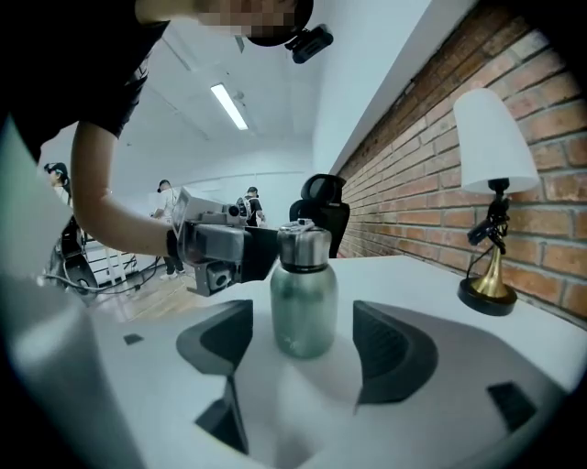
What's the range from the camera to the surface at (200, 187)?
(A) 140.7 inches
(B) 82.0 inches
A
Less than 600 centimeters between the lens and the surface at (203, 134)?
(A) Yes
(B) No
A
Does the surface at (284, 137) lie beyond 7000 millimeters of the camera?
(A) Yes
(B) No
B
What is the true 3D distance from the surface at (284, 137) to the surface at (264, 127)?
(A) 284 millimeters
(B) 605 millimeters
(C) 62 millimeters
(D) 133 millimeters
B
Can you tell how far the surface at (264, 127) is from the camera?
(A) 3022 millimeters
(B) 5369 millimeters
A
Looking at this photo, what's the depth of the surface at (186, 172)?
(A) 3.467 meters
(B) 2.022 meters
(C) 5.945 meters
A
